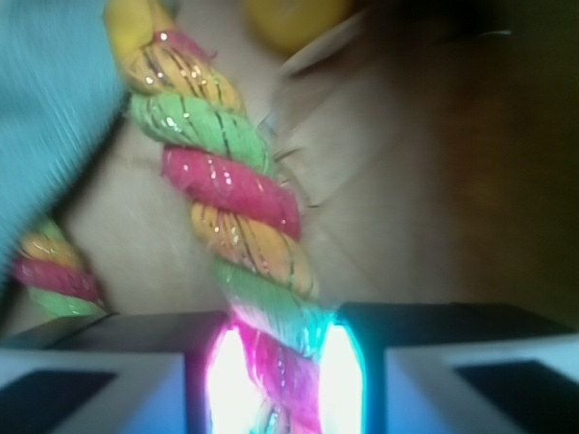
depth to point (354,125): 11.5cm
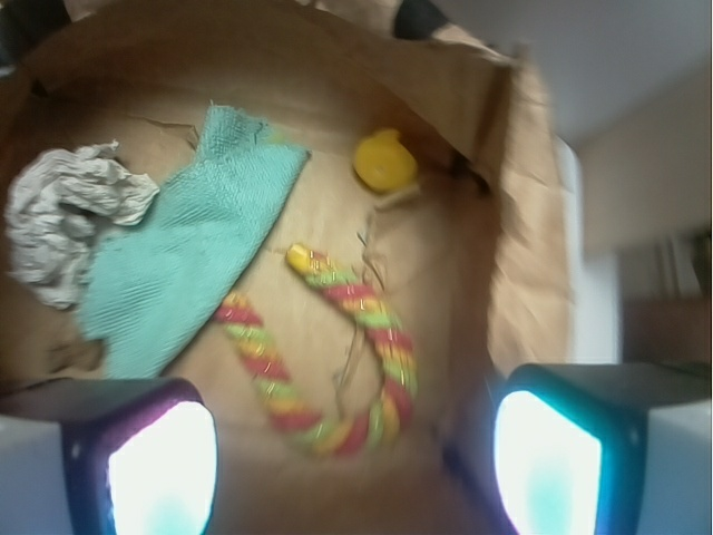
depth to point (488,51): 11.5cm
